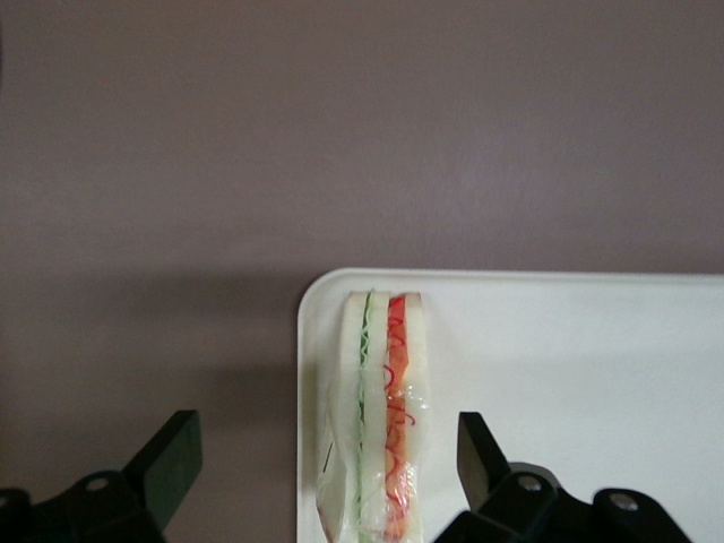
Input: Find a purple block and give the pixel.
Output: Not in this picture.
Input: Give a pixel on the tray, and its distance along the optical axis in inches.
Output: (588, 341), 11.8 inches
